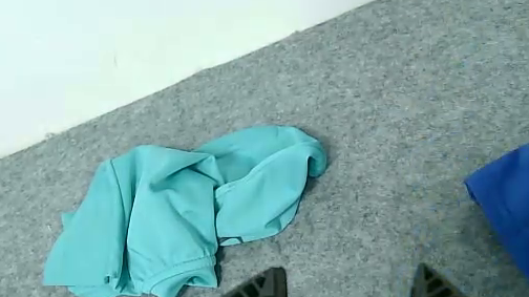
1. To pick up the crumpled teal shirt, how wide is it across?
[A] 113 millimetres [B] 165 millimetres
A
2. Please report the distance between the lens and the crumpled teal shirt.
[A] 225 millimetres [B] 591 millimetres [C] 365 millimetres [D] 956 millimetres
C
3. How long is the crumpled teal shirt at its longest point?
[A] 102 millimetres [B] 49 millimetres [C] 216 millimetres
C
